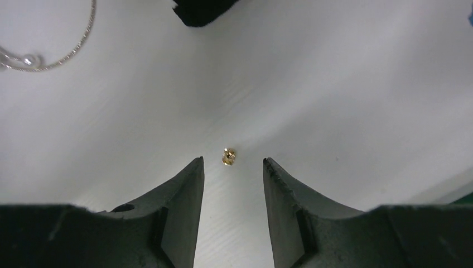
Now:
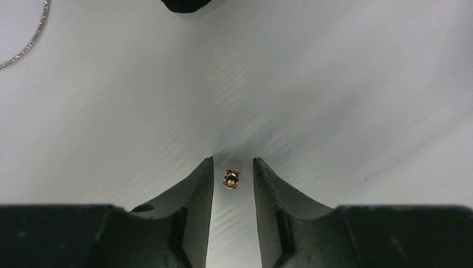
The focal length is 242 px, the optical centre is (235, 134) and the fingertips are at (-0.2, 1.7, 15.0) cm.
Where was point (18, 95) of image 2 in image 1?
[60, 90]
